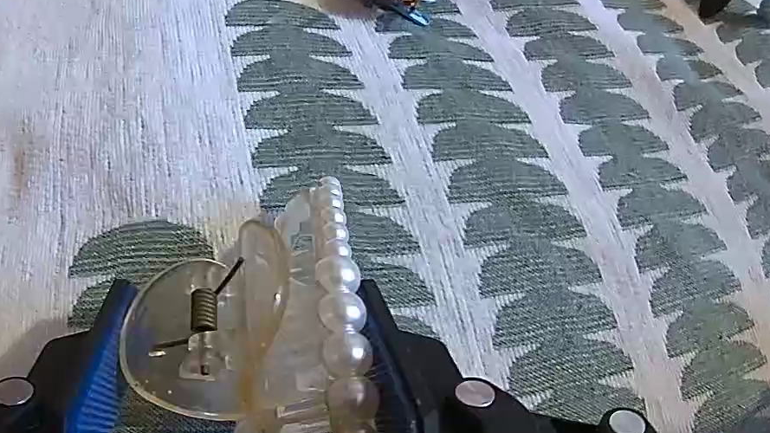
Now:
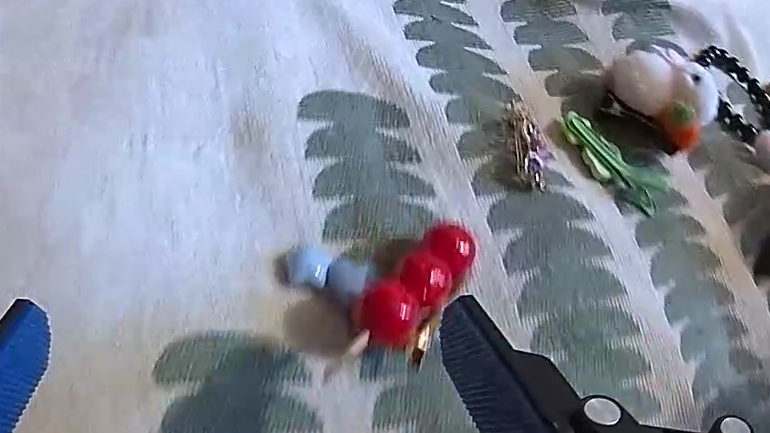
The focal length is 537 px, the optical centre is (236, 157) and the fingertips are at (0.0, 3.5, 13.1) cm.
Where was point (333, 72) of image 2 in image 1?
out of view
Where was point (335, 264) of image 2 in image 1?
out of view
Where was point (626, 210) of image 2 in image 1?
out of view
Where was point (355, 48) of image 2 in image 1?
out of view
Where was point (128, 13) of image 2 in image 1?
out of view
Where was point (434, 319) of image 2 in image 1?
out of view
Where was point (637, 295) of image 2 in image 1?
[589, 8]
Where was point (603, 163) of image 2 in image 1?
out of view
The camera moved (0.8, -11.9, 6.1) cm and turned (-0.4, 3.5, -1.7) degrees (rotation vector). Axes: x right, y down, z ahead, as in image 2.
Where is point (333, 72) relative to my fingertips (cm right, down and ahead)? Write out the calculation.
In image 1: out of view, so can't triangulate
Estimated depth ≈ 21.7 cm
Right of the camera = (x - centre x) × depth / focal length = (333 - 236) × 21.7 / 537 = 3.9 cm
Down from the camera = (y - centre y) × depth / focal length = (72 - 157) × 21.7 / 537 = -3.4 cm
Offset = (right, down, depth) - fingertips = (3.9, -3.4, 21.7) - (0.0, 3.5, 13.1) = (3.9, -6.9, 8.6) cm
Between the fingers? no
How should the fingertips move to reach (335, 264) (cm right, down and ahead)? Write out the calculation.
In image 1: out of view, so can't triangulate
Estimated depth ≈ 16.7 cm
Right of the camera = (x - centre x) × depth / focal length = (335 - 236) × 16.7 / 537 = 3.1 cm
Down from the camera = (y - centre y) × depth / focal length = (264 - 157) × 16.7 / 537 = 3.3 cm
Offset = (right, down, depth) - fingertips = (3.1, 3.3, 16.7) - (0.0, 3.5, 13.1) = (3.1, -0.2, 3.6) cm
Between the fingers? no
